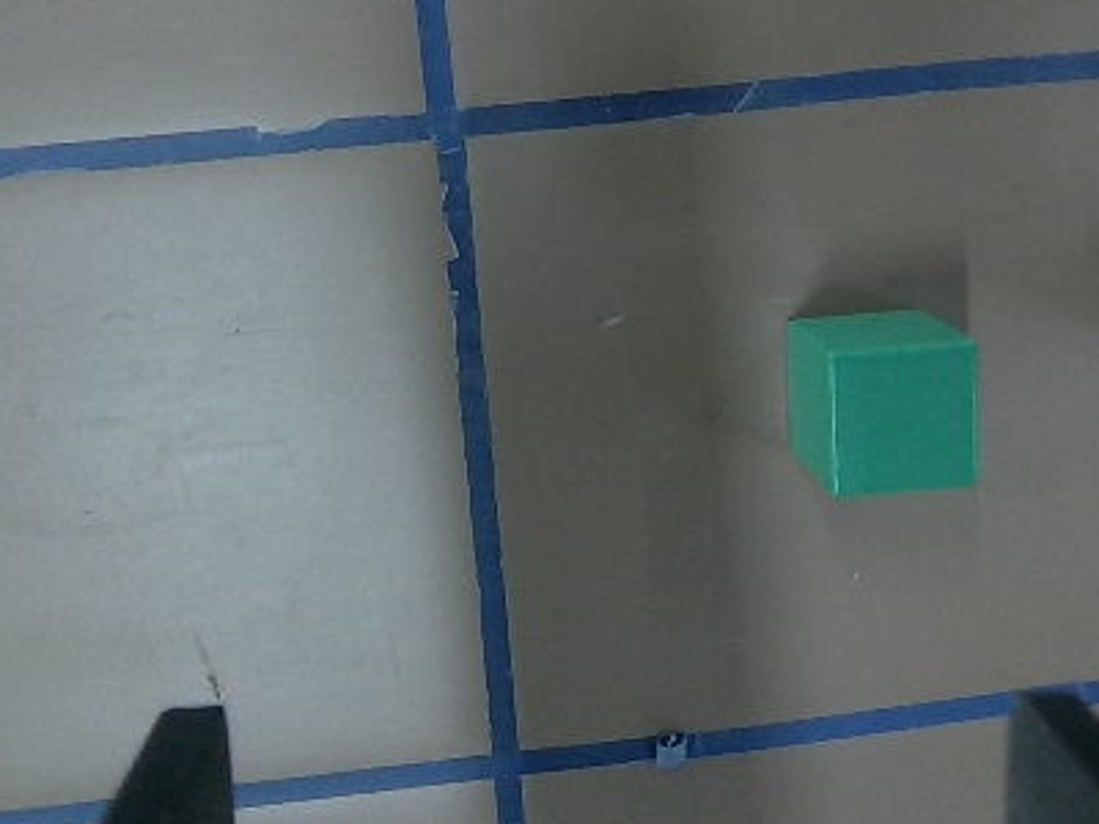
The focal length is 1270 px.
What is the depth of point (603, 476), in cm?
45.6
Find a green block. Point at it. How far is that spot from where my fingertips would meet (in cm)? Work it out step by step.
Where the fingertips would meet: pixel (609, 728), depth ≈ 16.0 cm
Green block: pixel (883, 383), depth ≈ 40.4 cm
Ahead = object depth - fingertip depth = 40.4 - 16.0 = 24.4 cm
Right of the fingertips ≈ 10.6 cm
Down from the fingertips ≈ -2.2 cm
Distance = √(ahead² + right² + down²) = √(24.4² + 10.6² + (-2.2)²) = 26.7 cm
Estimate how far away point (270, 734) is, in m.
0.47
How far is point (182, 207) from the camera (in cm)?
42.7
